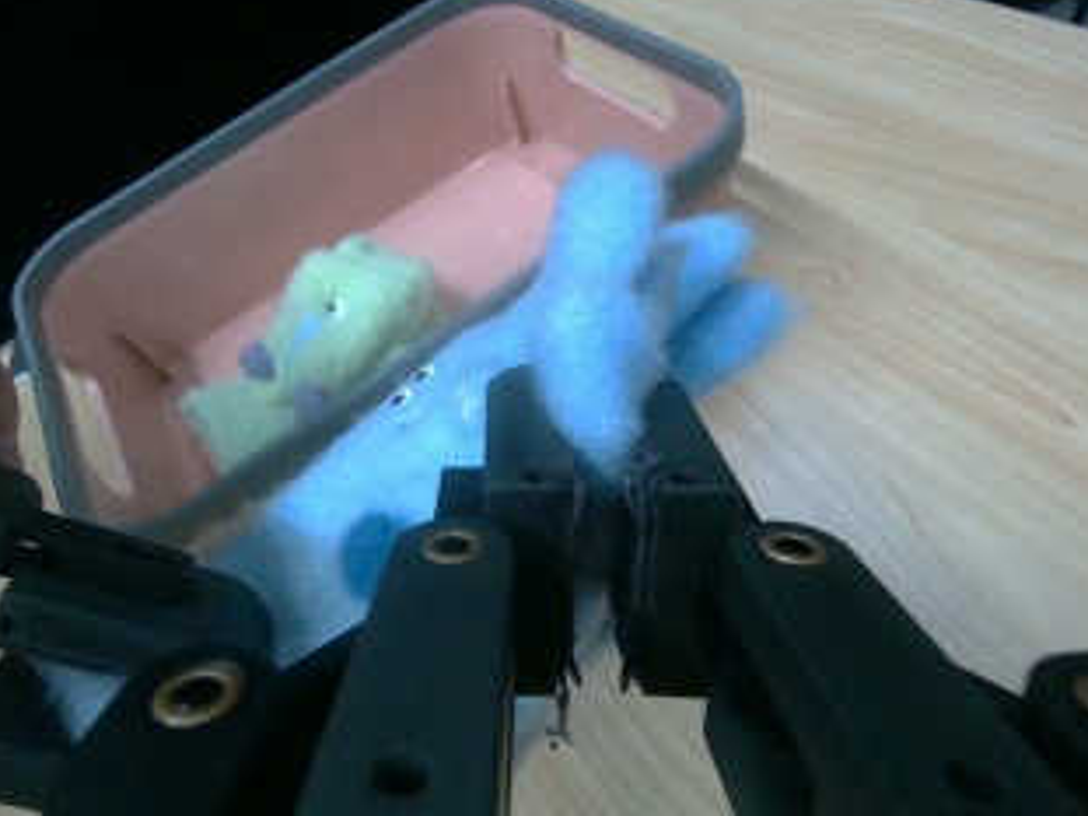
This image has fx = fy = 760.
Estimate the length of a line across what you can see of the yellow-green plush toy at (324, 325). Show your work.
True size ~ 12.3 cm
Edges: (193, 423), (412, 260)
Apparent size = sqrt((412 - 193)**2 + (423 - 260)**2) = 273 px
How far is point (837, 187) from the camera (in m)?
0.343
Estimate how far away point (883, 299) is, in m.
0.300
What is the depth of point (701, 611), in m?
0.080
